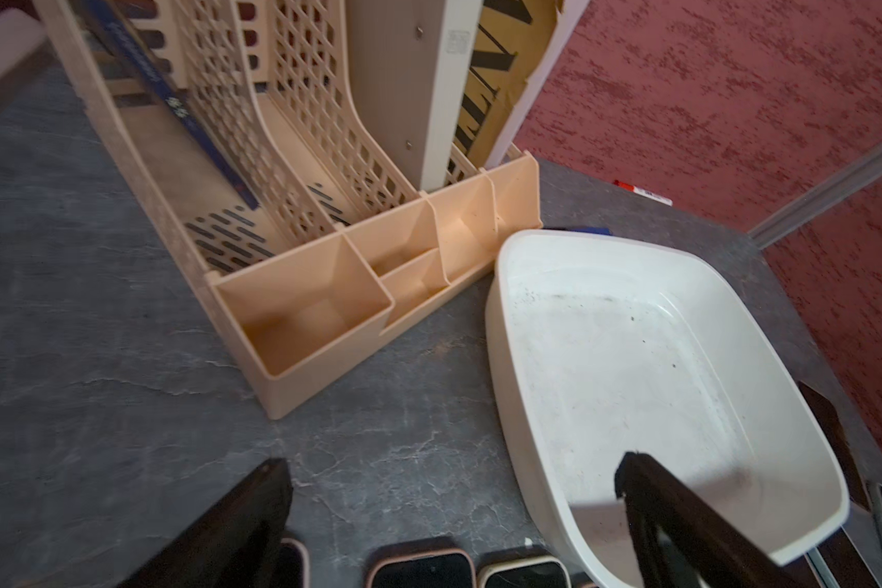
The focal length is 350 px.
To center the phone @ (x=445, y=567) on the tool axis, the gripper moves 8 mm left and 184 mm down.
In the pointing direction, the distance still to close between the jaws and the phone @ (x=445, y=567) is 65 mm.
